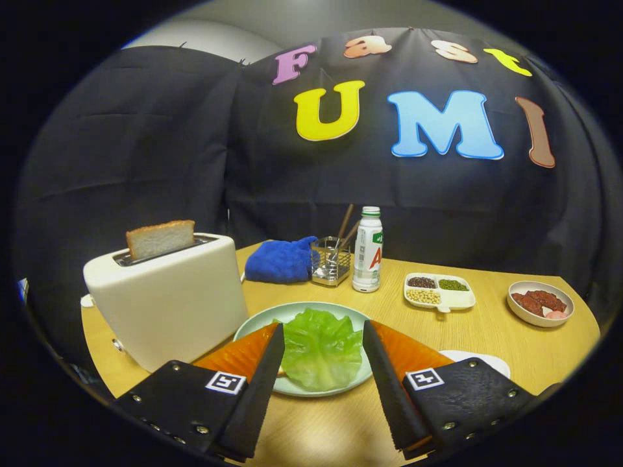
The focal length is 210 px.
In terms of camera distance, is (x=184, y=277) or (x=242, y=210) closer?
(x=184, y=277)

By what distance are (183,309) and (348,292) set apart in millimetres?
339

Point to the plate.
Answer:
(266, 320)

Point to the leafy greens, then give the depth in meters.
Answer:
(320, 347), 0.226 meters

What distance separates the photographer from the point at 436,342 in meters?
0.24

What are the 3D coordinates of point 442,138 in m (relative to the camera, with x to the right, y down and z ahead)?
(0.391, -0.340, 0.497)

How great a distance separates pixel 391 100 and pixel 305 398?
2.908 ft

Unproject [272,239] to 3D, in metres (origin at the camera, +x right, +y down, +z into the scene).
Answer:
(-0.171, 0.027, 0.916)

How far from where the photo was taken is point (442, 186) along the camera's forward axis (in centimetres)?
53.4

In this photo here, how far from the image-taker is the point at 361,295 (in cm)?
42.7

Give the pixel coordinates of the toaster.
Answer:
[169,301]

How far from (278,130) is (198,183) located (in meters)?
0.47

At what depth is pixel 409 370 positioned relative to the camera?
70 mm

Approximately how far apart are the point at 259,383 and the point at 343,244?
1.461ft

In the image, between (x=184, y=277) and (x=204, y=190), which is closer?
(x=184, y=277)

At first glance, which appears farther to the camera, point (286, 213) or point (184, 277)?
point (286, 213)

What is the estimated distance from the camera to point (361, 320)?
29.4 cm

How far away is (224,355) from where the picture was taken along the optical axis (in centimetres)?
9.0

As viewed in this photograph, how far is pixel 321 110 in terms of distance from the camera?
700mm

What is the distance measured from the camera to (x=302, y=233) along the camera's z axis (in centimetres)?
83.2
